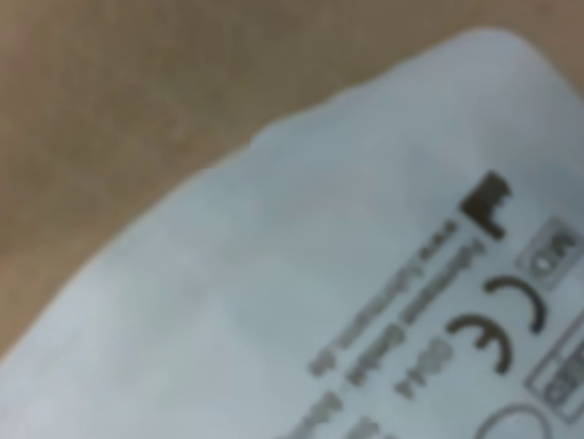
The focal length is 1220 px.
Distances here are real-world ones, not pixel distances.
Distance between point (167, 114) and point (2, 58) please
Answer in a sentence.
I get 1.9cm.
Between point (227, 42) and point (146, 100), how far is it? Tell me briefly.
Roughly 1.1cm in a straight line.
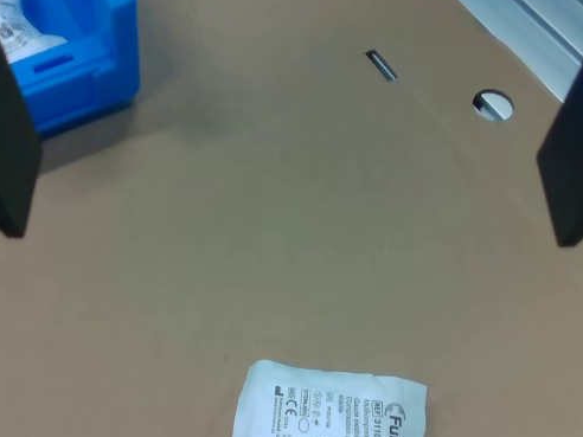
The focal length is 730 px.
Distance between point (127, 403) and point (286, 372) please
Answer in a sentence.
I get 7.8cm.
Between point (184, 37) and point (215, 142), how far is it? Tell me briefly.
Roughly 8.7cm in a straight line.
